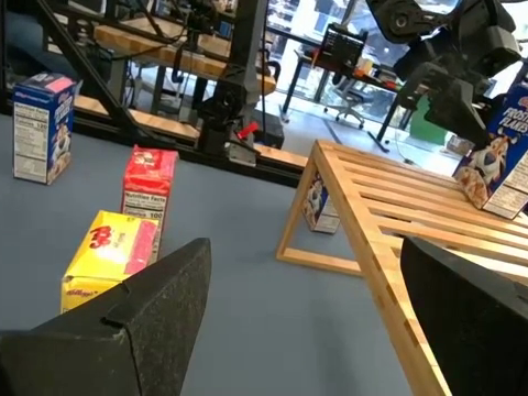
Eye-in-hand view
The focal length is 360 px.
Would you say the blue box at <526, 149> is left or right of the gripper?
Right, as far as I can tell.
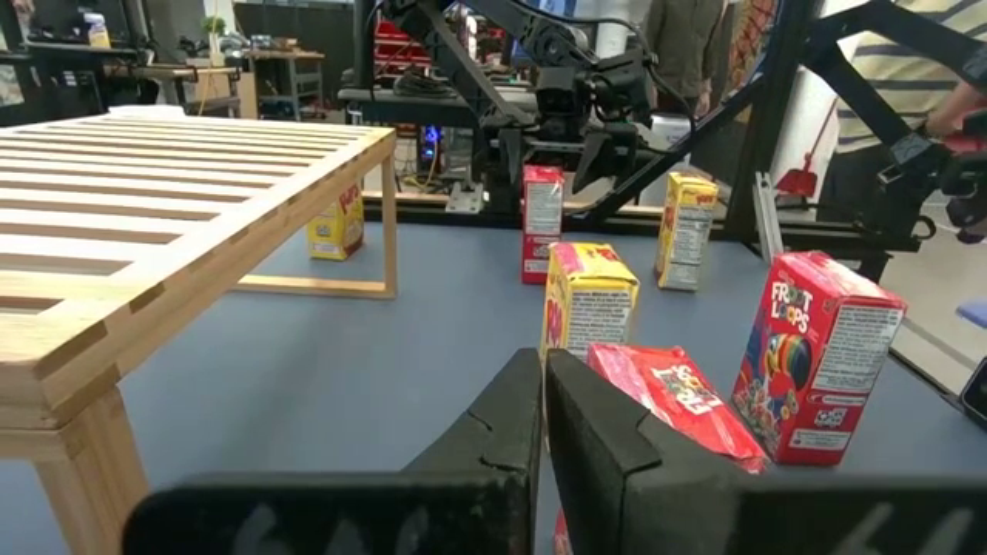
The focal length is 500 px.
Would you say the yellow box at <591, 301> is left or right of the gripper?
Right, as far as I can tell.
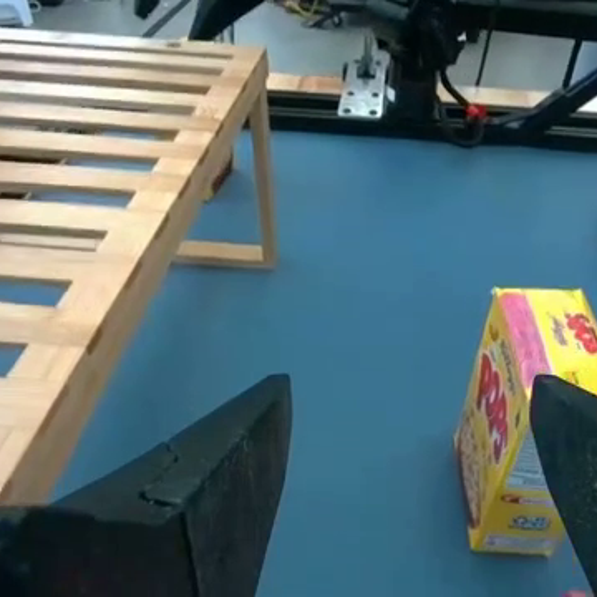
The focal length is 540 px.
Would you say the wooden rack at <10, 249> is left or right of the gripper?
Left, as far as I can tell.
